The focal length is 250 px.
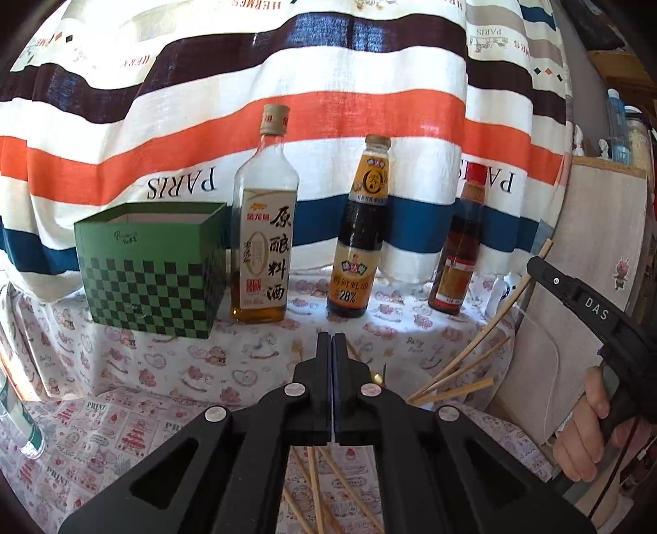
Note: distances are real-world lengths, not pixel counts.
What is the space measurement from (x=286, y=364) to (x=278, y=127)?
285 millimetres

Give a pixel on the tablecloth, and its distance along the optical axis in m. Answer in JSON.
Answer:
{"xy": [136, 370], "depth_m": 0.275}

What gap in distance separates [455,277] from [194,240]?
369mm

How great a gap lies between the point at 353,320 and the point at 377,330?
0.04m

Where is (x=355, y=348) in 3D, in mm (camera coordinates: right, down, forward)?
(38, 99, 327)

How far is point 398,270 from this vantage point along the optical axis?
31.5 cm

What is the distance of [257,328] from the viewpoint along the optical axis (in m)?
0.30

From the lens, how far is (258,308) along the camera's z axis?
29.5 centimetres

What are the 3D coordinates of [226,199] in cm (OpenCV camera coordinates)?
(-13.4, -10.0, 30.7)

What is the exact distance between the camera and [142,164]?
0.809 feet

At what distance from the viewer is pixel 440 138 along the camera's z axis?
9.43 inches

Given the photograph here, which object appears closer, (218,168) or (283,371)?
(218,168)

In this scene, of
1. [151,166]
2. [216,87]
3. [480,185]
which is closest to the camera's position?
[216,87]

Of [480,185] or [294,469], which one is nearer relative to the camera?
[294,469]

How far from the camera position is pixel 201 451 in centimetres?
4.7

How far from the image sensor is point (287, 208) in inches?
10.36

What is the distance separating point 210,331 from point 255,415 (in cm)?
23.6

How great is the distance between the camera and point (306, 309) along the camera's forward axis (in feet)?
1.16
